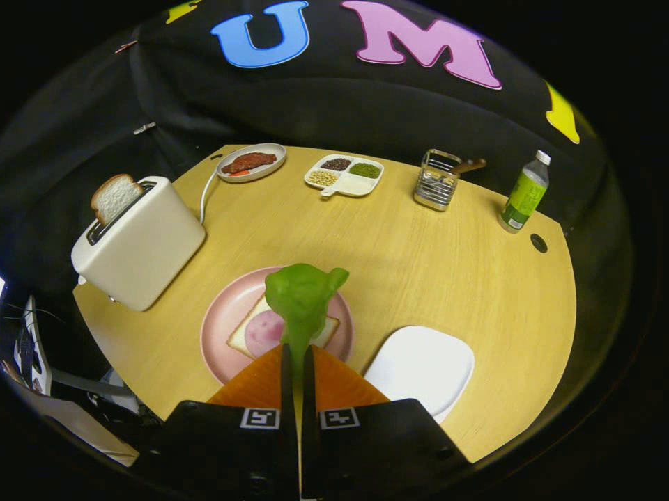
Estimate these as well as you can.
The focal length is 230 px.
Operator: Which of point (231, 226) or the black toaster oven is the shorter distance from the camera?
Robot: Not in frame.
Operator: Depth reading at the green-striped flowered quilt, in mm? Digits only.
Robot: Not in this picture.
